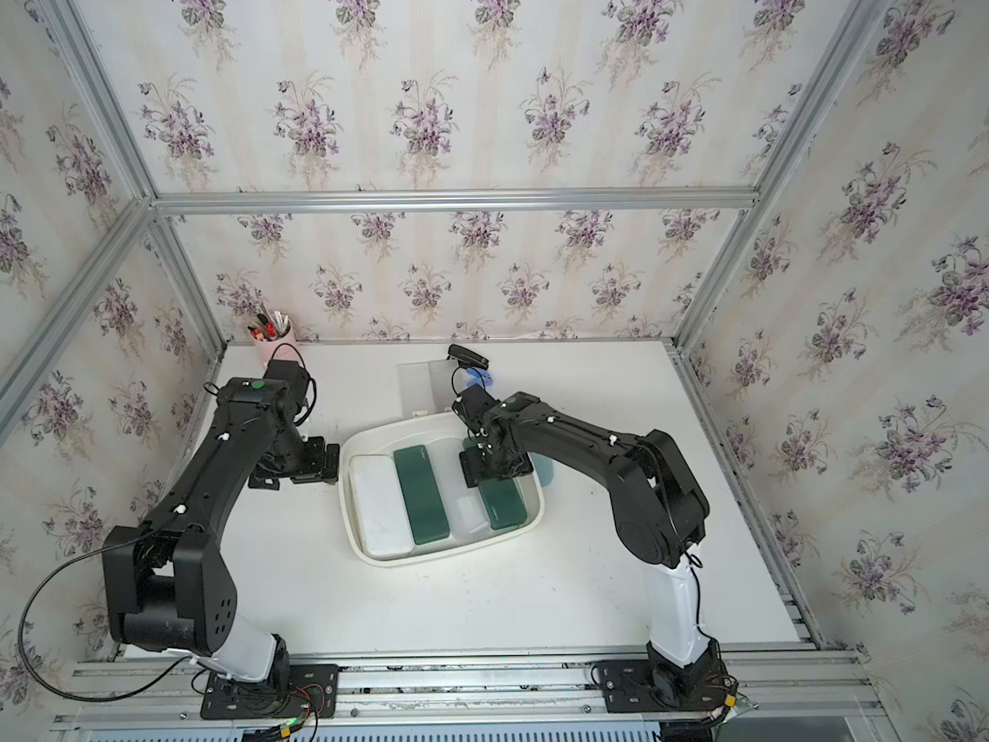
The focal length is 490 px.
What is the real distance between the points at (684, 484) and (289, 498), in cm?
63.6
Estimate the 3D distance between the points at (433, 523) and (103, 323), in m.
0.684
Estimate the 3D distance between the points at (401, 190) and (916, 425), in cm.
91.8
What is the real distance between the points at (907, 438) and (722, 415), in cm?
43.5
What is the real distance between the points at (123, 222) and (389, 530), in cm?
73.1
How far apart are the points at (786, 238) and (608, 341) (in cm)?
42.7
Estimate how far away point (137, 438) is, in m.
0.950
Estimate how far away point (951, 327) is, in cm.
65.0
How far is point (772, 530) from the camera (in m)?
0.974
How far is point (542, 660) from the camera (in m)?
0.786
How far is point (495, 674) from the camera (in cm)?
76.6
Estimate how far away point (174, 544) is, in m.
0.422
